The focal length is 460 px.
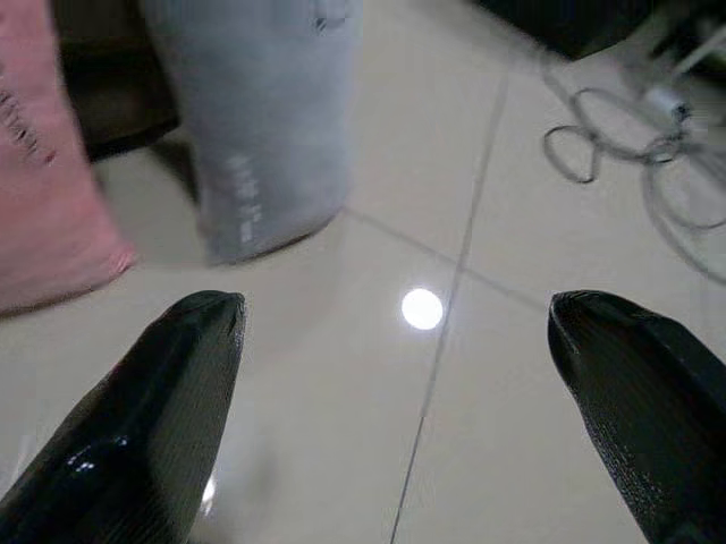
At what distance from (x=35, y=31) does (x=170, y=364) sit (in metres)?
0.385

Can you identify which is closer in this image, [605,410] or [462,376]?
[605,410]

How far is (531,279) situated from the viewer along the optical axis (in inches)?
32.67

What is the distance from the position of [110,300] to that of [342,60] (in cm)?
40.0

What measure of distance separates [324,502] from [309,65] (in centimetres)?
50.0

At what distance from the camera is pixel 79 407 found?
6.2 cm

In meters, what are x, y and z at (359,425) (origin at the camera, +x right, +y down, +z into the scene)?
(-0.001, 0.210, 0.606)

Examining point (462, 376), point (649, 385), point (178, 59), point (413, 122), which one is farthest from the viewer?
point (413, 122)

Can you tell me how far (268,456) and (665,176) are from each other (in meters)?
1.128

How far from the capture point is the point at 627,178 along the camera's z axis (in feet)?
3.504

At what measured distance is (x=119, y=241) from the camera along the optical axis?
57.5 centimetres

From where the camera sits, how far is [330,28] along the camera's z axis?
48.2 cm

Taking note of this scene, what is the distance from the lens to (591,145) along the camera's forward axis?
107.7 cm

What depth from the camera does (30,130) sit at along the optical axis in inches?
14.64

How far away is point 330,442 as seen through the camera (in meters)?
0.584

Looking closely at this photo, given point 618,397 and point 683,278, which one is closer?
point 618,397

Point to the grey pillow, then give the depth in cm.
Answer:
[255, 126], 49.7 cm

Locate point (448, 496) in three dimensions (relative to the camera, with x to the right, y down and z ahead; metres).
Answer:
(0.117, 0.304, 0.606)
